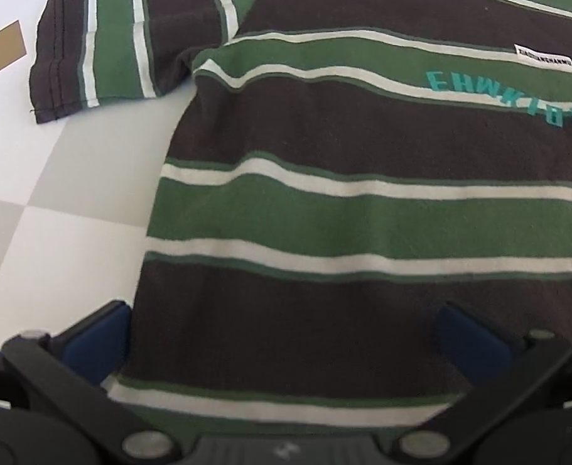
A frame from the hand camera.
Now find how far point [140, 117] is from the striped T-shirt at [433, 154].
Straight line: 134mm.
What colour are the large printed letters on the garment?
Teal
What's the 3D distance point [166, 109] to point [400, 54]?
Around 116mm.
Judge whether point [528, 202] lies more than 100mm away from the camera. (yes/no)
yes
Distance from camera to the striped T-shirt at [433, 154]: does it exceed 300mm? (yes/no)
no
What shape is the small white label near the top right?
A thin rectangle
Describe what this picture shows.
A striped short-sleeved shirt lies spread on a pale checked surface, with the two dark fingers of a gripper reaching in from the bottom corners.
